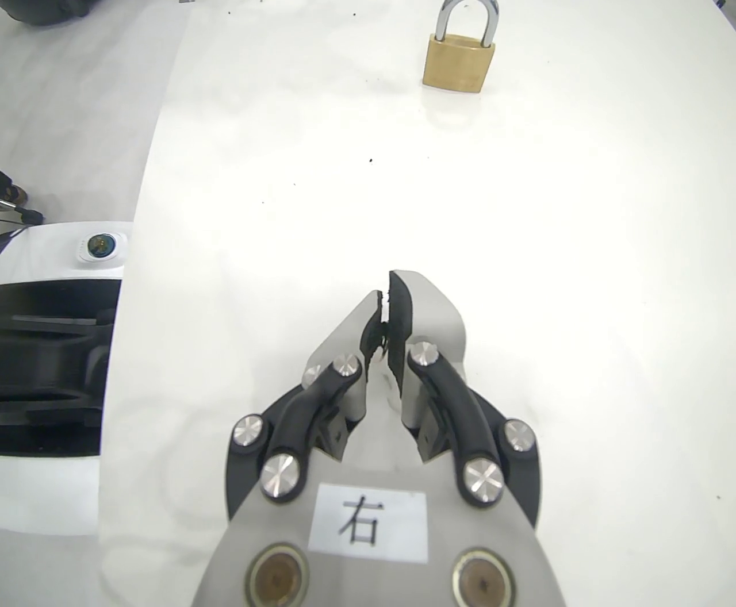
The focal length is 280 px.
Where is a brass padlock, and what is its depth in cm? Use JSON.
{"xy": [458, 62], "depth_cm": 18.2}
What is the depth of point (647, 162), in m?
0.17
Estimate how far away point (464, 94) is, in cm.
19.1
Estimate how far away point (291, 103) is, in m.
0.19
